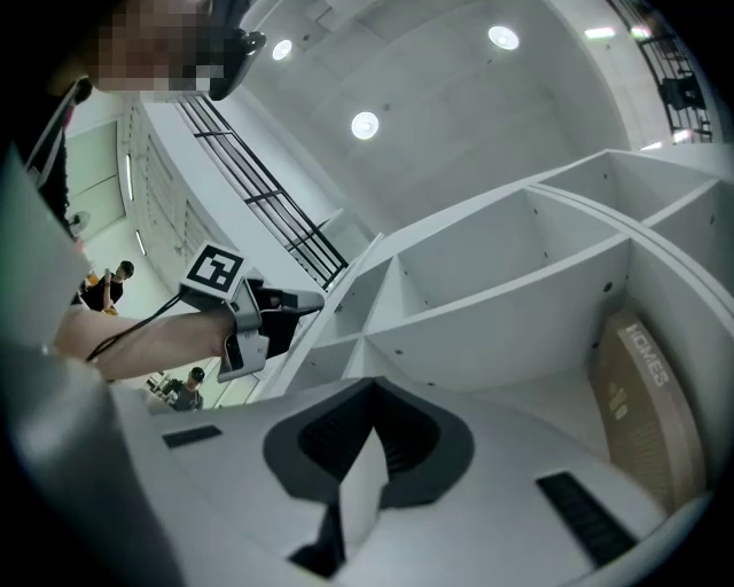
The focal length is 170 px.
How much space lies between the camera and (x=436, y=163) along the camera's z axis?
3453 millimetres

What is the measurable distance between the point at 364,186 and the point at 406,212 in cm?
133.0

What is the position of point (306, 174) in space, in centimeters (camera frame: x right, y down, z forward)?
(-144.5, -260.0, 330.9)

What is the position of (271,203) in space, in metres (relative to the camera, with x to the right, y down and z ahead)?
(-1.470, -1.289, 2.176)

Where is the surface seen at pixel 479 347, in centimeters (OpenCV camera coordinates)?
(15.9, 8.3, 22.4)

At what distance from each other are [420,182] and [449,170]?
0.768 metres

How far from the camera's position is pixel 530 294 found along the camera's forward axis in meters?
0.156

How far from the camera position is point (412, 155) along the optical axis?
11.332ft

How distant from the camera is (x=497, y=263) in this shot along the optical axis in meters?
0.435

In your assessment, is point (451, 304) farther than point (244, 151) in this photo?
No

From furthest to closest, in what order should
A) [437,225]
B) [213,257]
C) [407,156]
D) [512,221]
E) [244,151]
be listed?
[407,156]
[244,151]
[437,225]
[512,221]
[213,257]

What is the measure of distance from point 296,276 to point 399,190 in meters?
3.633

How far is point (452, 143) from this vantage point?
120.58 inches

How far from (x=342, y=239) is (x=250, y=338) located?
4.244 m

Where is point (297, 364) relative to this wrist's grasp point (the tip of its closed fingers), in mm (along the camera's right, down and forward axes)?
(-192, 142, 320)

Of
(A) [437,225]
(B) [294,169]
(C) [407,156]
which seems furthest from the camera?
(C) [407,156]

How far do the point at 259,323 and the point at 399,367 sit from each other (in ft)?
0.826

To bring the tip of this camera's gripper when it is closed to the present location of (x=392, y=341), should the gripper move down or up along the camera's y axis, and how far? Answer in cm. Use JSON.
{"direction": "down", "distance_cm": 2.7}

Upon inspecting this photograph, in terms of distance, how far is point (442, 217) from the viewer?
4.915ft

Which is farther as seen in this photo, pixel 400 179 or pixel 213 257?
pixel 400 179

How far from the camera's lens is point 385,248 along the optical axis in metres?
1.975

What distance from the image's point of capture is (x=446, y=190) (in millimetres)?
3810

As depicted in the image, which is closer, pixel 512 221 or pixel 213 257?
pixel 213 257

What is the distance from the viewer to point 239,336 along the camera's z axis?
16.3cm

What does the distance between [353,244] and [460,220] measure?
160.12 inches

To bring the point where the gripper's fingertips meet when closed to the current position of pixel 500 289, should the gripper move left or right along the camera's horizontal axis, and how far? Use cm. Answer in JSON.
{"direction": "right", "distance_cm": 15.6}

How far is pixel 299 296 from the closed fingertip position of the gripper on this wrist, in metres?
0.165
